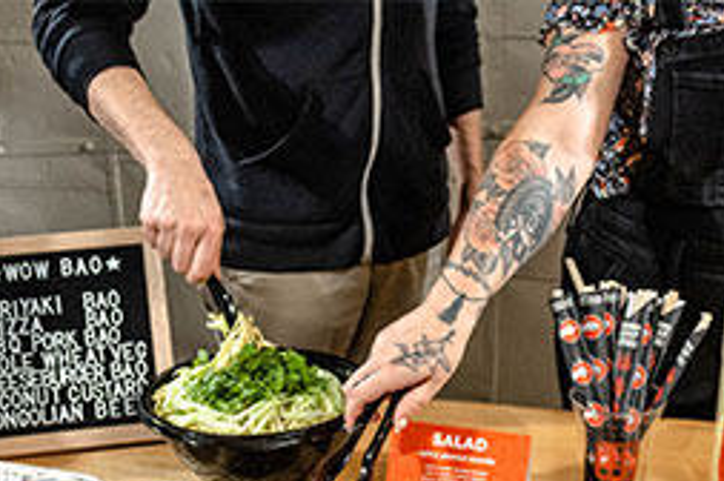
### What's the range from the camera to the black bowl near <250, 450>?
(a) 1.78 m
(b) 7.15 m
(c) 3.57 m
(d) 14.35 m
a

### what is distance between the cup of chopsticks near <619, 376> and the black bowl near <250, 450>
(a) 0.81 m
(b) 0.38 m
b

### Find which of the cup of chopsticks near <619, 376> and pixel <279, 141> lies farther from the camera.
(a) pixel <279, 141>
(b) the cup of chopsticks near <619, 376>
a

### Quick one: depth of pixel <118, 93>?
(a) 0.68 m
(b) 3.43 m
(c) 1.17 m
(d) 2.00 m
d

